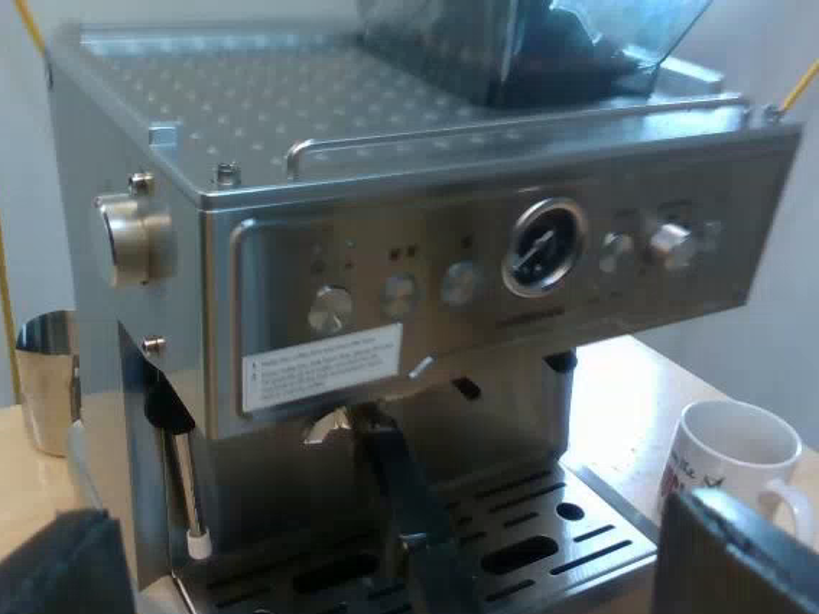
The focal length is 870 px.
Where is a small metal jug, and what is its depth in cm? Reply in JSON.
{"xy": [46, 379], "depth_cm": 64.1}
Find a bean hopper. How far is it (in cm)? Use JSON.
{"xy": [530, 44], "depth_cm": 38.1}
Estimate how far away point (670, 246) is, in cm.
39.7
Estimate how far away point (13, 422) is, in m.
0.706
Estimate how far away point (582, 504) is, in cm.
58.0
